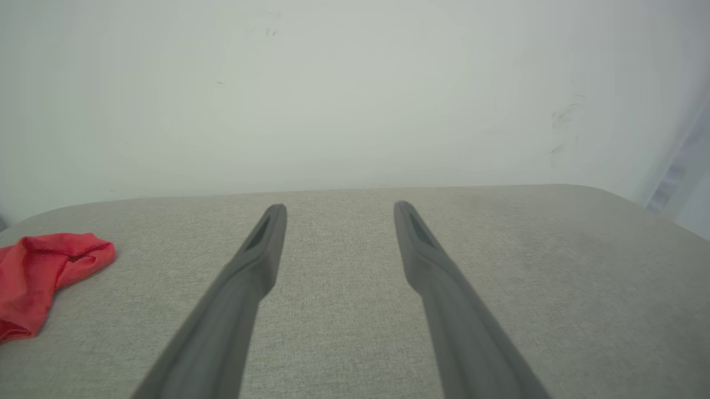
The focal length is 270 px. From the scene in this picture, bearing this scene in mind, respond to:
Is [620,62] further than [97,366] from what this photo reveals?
Yes

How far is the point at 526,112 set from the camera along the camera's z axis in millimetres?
680

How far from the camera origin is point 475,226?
382 mm

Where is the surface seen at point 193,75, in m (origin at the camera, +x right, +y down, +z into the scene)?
(-0.312, -0.226, 0.522)

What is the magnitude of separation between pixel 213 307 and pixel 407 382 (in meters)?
0.191

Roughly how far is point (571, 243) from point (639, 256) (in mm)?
89

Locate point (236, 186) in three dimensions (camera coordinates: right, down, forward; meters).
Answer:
(-0.272, -0.010, 0.634)

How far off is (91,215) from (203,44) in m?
0.353

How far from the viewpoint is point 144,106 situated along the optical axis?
0.531 metres

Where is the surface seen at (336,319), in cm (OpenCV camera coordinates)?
(-1.5, 11.5, 24.0)

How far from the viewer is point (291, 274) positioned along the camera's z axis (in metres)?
0.285

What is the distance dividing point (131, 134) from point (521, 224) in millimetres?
743

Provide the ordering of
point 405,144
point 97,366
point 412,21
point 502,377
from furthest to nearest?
point 405,144, point 412,21, point 97,366, point 502,377

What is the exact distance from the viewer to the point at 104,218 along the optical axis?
1.252 feet

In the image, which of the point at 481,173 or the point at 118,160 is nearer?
the point at 118,160

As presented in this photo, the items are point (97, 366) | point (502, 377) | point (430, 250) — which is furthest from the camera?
point (97, 366)

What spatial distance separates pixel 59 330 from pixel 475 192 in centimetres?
56.6

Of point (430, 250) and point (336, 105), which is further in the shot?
point (336, 105)

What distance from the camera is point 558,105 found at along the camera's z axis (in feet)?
2.261

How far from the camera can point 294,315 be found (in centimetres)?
24.2

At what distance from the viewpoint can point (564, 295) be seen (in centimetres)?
27.4

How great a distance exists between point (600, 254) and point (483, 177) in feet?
1.388

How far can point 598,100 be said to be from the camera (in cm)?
70.2
